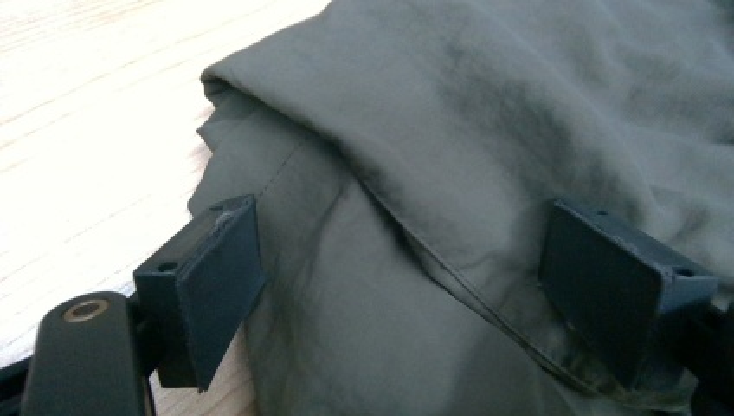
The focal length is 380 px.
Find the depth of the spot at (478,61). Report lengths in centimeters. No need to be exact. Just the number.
10
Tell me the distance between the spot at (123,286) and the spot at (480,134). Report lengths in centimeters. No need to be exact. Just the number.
10
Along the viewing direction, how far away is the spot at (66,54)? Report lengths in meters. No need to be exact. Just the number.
0.13
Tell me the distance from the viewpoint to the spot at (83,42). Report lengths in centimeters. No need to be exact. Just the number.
13
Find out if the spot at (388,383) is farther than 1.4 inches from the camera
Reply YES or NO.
YES
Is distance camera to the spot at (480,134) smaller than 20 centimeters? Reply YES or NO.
YES
